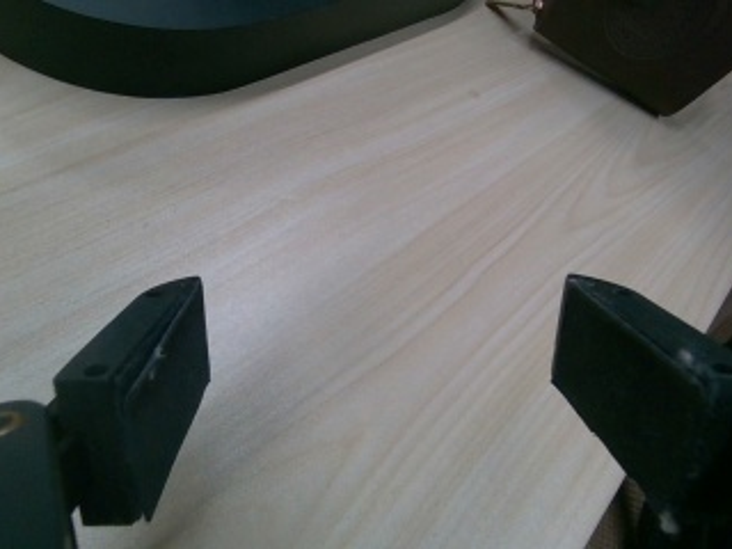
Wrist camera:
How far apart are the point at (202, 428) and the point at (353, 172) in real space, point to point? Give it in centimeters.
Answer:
About 11.1 centimeters apart.
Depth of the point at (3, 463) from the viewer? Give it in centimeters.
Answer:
Close to 5.2 centimeters.
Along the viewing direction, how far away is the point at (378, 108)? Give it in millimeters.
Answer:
219 millimeters from the camera.
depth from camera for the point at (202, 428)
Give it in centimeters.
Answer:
Its depth is about 13.0 centimeters.
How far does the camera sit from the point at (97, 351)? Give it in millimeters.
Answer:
It's roughly 67 millimeters from the lens.
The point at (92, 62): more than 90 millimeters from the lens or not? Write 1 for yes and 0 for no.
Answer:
1
